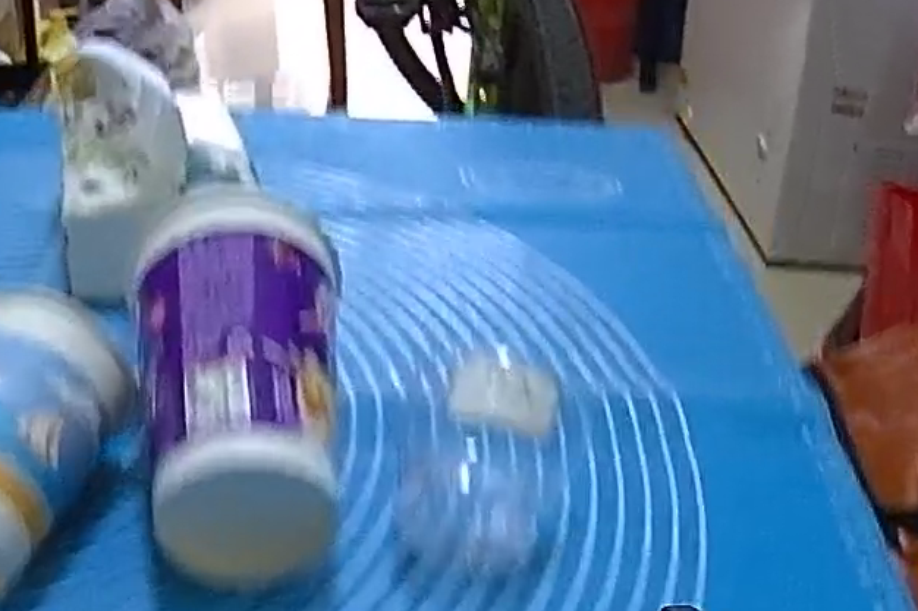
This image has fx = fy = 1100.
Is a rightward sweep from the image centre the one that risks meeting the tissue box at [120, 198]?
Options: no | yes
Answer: no
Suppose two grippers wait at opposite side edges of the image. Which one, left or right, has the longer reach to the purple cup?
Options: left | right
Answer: right
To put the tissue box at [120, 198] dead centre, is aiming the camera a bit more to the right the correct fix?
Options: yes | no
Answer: no
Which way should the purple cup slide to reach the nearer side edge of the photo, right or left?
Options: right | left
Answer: left
